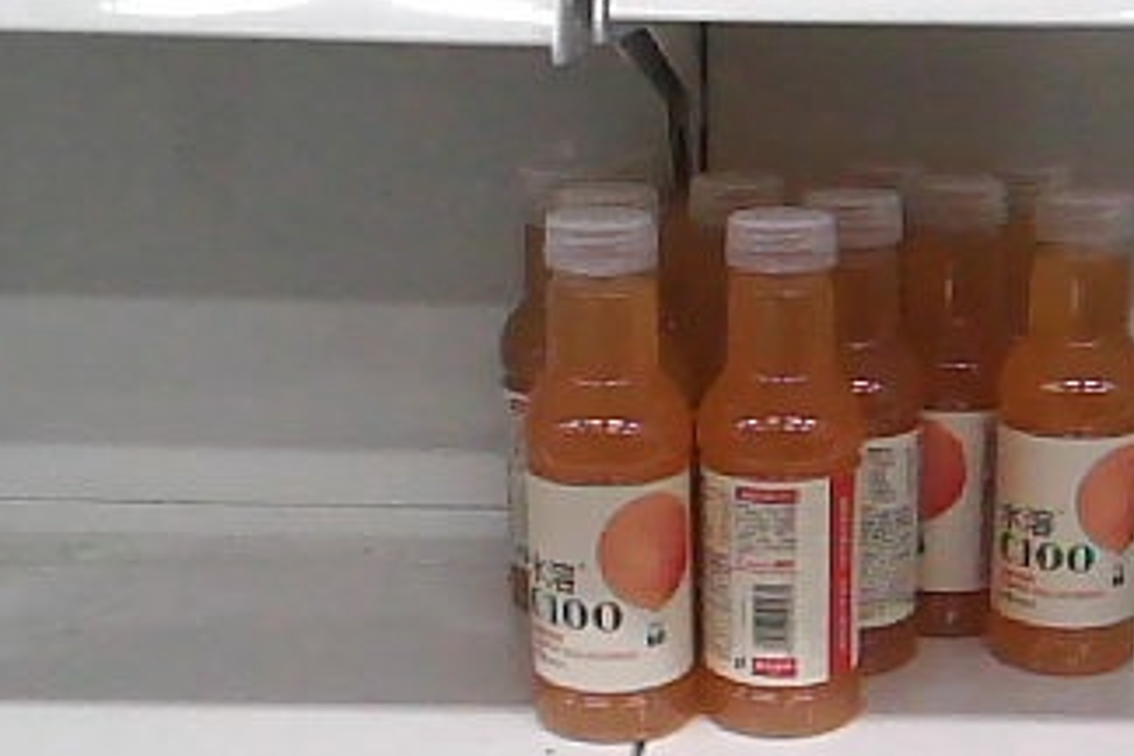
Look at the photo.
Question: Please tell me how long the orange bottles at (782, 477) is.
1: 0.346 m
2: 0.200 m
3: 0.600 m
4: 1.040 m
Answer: 2

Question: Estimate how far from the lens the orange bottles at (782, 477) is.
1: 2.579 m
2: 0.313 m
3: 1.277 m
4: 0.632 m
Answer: 4

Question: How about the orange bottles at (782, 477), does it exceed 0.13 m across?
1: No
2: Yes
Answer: 1

